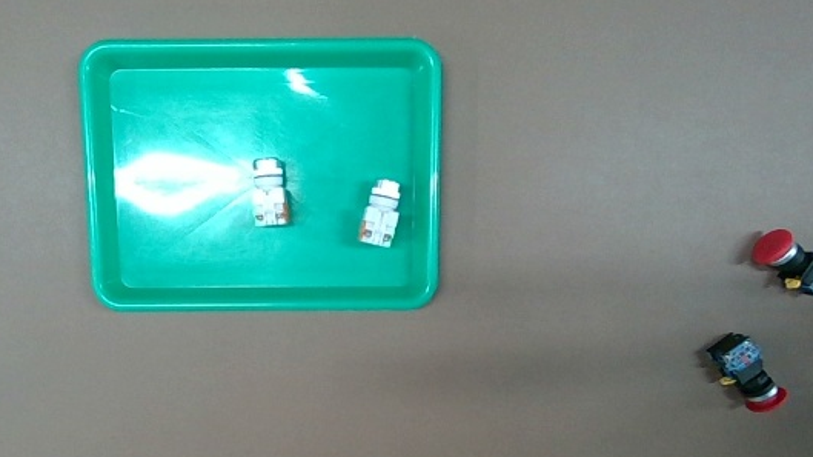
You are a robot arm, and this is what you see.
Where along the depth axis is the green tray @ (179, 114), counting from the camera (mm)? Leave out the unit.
578
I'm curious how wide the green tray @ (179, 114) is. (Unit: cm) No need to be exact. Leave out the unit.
34
